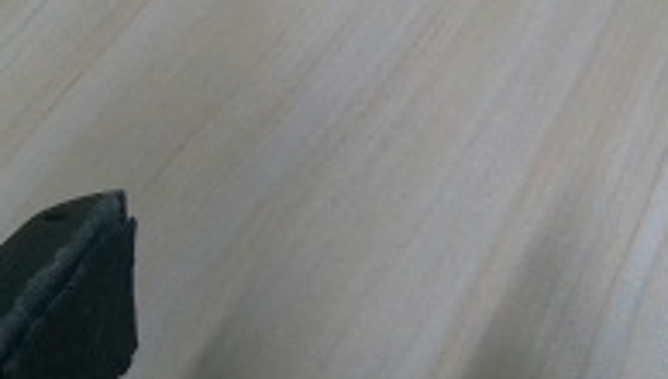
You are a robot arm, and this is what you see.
How far does the camera sit from the surface at (487, 98)? Use a full sentence. From where the picture was taken, the surface at (487, 98) is about 15 cm away.
Say the depth of the surface at (501, 198). Use a full sentence. In camera coordinates, the surface at (501, 198) has a depth of 14 cm.
Can you tell how far the surface at (662, 287) is from the camera? Use a full sentence. Relative to the camera, the surface at (662, 287) sits at a depth of 13 cm.
